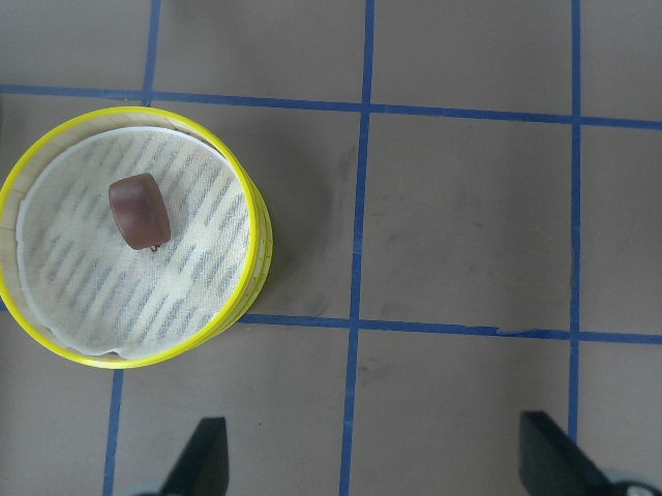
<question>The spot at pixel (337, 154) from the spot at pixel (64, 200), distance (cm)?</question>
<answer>approx. 26.9 centimeters</answer>
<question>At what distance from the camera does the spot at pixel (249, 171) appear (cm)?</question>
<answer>approx. 52.0 centimeters</answer>
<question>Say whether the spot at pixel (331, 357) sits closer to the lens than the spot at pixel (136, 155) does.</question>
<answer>no</answer>
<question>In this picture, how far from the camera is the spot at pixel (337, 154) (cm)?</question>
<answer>approx. 52.4 centimeters</answer>
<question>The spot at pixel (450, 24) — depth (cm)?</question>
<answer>approx. 53.8 centimeters</answer>
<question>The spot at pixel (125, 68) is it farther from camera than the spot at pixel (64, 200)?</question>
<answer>yes</answer>
